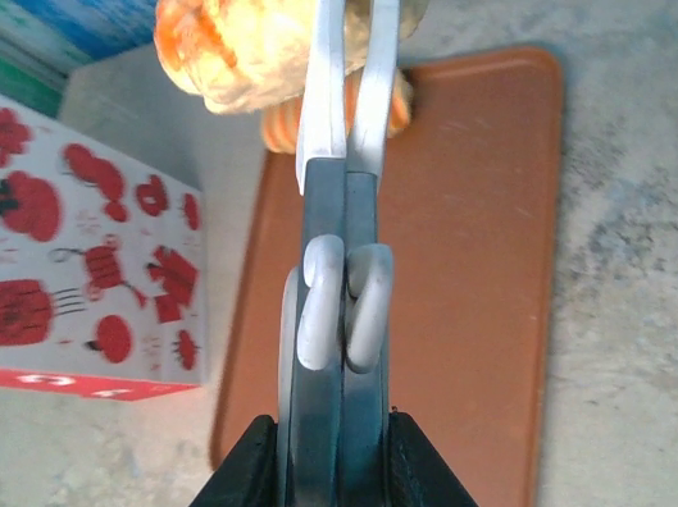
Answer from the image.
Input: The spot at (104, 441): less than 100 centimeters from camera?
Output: Yes
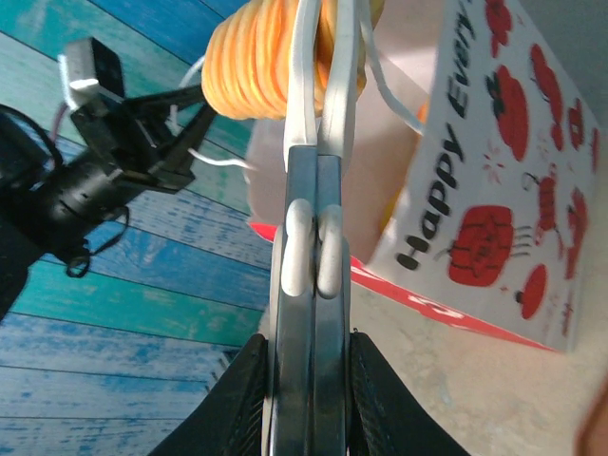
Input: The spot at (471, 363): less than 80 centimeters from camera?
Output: Yes
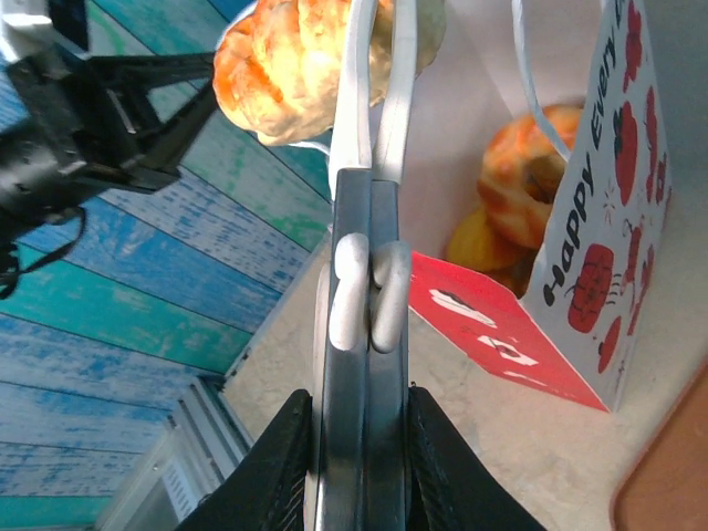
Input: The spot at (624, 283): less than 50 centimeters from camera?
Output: Yes
